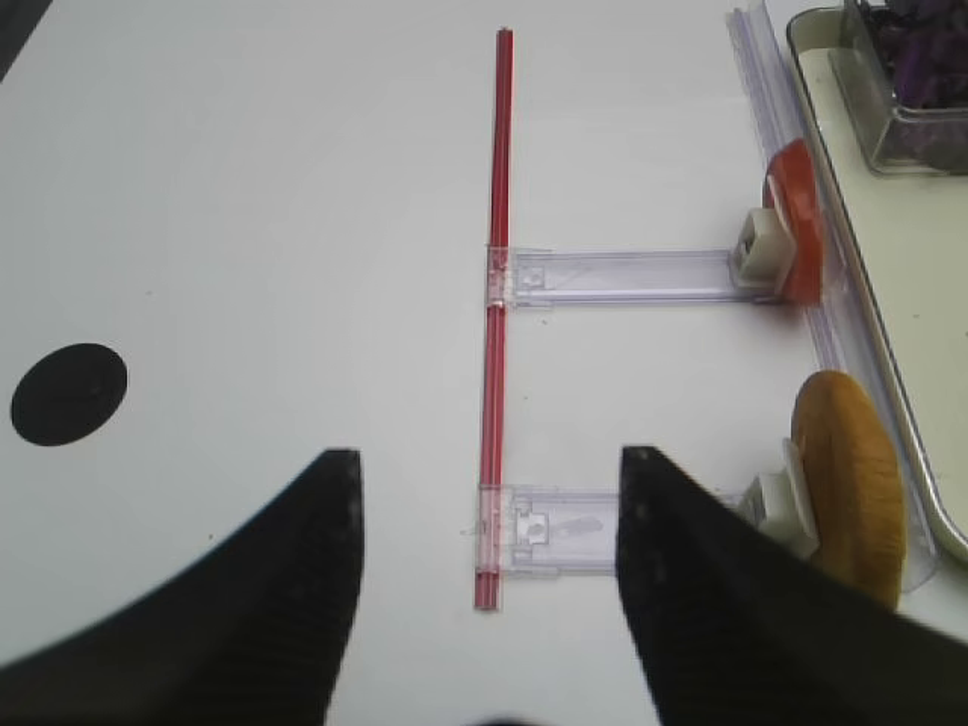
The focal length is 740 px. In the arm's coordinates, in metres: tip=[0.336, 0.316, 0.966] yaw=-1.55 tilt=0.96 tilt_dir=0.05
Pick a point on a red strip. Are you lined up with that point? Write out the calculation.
Red strip: at (495, 359)
Where the gripper would land if lowered vertically: (510, 691)
Error right in the image ≈ -0.003 m
Error up in the image ≈ 0.154 m
Image right, in the arm's axes = (cos(yaw), sin(yaw)) = (cos(-1.55), sin(-1.55)) = (0.021, -1.000)
Image up, in the arm's axes = (-sin(yaw), cos(yaw)) = (1.000, 0.021)
Move = error right × image right + error up × image up = -0.003 × (0.021, -1.000) + 0.154 × (1.000, 0.021) = (0.154, 0.006) m
Target = tip + move = (0.336, 0.316) + (0.154, 0.006) = (0.490, 0.322) m
Length of the move = √(0.154² + 0.006²) = 0.154 m
Lined up (within 0.02 m)? 0.154 ≥ 0.02, so no
